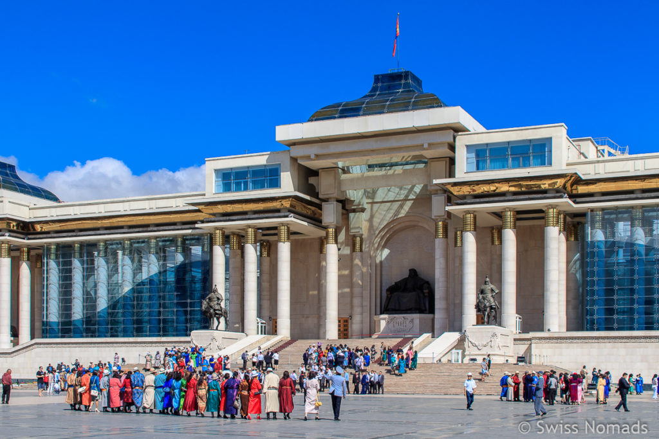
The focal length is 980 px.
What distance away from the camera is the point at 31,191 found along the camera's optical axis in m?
78.7

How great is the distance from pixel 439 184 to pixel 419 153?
2.35 meters

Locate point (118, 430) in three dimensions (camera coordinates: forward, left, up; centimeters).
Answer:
(2455, 529, -530)

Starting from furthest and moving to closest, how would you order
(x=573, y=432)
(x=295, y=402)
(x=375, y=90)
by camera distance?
(x=375, y=90)
(x=295, y=402)
(x=573, y=432)

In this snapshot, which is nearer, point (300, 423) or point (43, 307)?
point (300, 423)

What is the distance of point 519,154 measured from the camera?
53.8m

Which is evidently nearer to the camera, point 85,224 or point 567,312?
point 567,312

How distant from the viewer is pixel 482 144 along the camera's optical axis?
54531mm

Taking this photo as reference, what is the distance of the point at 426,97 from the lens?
5750 cm

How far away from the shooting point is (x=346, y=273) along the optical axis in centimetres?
6344

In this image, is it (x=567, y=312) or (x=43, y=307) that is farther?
(x=43, y=307)

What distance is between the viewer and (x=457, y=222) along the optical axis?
190 feet

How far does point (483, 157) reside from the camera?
54469mm

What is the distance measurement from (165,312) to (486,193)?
79.3ft

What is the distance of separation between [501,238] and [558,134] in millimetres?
8536

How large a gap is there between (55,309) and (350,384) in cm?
3145

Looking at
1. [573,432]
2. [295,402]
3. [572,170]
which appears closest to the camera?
[573,432]

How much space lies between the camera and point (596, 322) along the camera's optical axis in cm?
5334

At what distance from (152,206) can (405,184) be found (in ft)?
59.0

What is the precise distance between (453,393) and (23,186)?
158ft

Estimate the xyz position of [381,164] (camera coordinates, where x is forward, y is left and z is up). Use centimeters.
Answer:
(6253, -332, 350)

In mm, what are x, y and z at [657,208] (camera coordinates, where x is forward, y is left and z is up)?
(52312, -17553, 586)

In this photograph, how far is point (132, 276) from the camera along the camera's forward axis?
220ft
